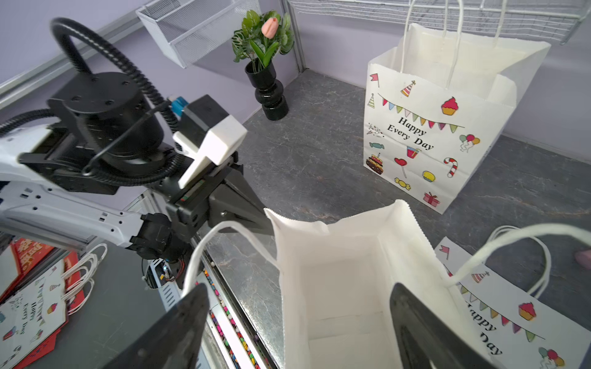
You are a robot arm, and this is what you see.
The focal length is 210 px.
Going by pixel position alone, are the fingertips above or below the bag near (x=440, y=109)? below
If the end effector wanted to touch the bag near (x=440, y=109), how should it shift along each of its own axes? right: 20.7cm / up: 3.8cm / forward: 25.4cm
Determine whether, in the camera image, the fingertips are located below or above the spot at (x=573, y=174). below
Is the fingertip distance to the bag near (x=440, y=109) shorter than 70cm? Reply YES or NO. YES
